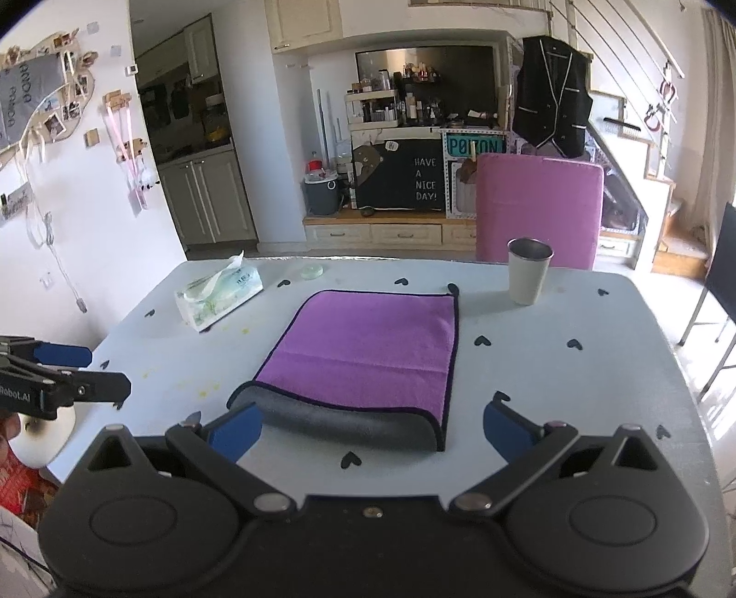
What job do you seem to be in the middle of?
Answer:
Probably folding or flattening a cloth
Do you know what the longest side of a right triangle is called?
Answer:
It is called the hypotenuse.
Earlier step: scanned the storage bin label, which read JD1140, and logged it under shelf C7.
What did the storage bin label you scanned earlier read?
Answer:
JD1140
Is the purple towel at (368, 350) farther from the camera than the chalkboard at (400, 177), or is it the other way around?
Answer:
the chalkboard
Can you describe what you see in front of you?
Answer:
I see a pale table in a home with a purple cloth, a tissue pack and a cup on it, a pink chair behind it, and shelves, a staircase and a kitchen in the background.
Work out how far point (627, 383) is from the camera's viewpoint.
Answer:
approximately 0.41 m
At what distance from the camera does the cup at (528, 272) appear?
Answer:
approximately 0.54 m
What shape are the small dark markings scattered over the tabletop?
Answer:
Hearts
